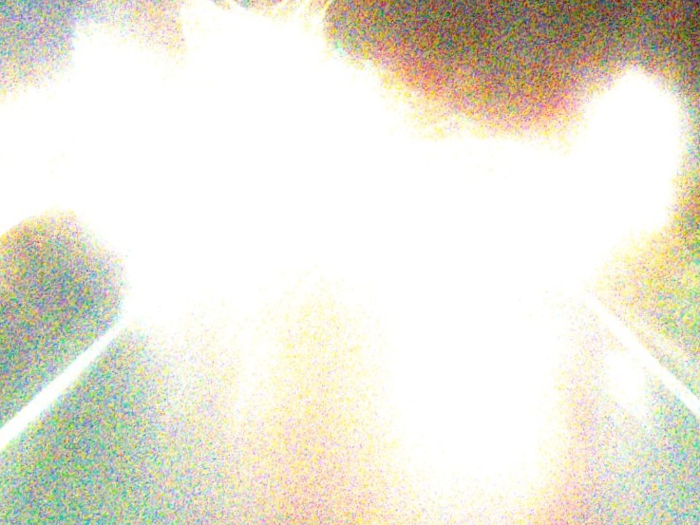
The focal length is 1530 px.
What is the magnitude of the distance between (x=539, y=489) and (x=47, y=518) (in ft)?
32.0

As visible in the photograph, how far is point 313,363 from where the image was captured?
16.2 metres

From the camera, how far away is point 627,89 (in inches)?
1283

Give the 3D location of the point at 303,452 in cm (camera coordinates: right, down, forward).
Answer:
(-25, 98, 840)

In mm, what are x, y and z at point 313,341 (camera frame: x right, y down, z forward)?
(-383, 788, 16324)

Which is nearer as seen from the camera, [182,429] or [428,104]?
[182,429]

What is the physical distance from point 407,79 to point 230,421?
7236 millimetres

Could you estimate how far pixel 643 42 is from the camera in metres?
32.4

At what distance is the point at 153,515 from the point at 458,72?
1000cm

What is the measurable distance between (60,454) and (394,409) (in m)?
8.24

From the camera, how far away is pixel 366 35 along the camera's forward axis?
16.1 m

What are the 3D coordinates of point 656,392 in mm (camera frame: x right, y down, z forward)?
(6496, 2625, 32624)

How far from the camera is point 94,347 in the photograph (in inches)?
527

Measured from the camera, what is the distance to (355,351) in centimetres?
1627

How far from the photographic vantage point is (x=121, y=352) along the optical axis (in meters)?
13.0

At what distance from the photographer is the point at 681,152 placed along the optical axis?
107 feet

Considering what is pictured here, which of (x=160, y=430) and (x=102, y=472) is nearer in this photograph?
(x=102, y=472)

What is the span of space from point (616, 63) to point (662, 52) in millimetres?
982

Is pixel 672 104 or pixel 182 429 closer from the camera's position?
pixel 182 429

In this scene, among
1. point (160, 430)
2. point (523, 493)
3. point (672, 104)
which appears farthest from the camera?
point (672, 104)

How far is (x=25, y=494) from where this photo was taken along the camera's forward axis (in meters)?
7.30

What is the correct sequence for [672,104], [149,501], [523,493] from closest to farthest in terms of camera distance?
[149,501]
[523,493]
[672,104]

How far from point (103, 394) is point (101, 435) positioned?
1.77 metres
